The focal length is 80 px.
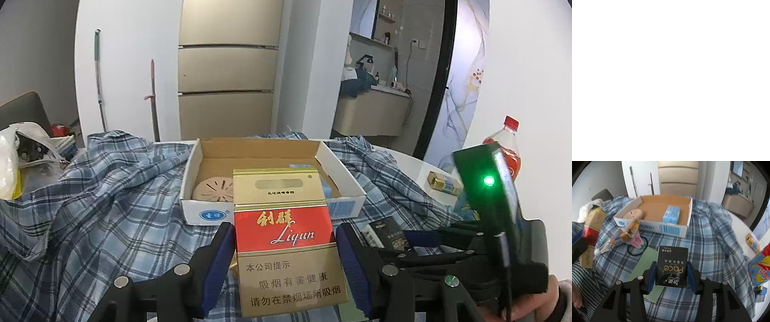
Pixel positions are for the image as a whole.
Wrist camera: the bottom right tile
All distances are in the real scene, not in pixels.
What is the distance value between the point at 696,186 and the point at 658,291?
1144 mm

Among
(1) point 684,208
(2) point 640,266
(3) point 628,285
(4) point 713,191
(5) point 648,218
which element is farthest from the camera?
(4) point 713,191

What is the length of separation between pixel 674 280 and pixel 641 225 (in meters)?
0.159

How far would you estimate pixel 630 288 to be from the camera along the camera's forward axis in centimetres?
6.0

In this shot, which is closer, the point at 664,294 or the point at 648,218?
the point at 664,294

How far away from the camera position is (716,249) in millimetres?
164

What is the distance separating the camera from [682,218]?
233 millimetres

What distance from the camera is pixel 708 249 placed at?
16.8 cm

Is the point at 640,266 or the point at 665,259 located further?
the point at 640,266

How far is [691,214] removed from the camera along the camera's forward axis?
0.252 metres

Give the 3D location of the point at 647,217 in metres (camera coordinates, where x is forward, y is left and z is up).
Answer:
(0.241, 0.079, 0.088)

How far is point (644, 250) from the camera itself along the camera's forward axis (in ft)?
0.555

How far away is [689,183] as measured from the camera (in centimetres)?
76.0

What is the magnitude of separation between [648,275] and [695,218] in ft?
0.747

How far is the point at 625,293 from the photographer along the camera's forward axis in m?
0.060

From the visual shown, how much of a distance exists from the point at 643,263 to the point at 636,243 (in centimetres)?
5.5

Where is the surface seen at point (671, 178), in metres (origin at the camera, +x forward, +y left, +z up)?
(0.732, -0.012, 0.864)
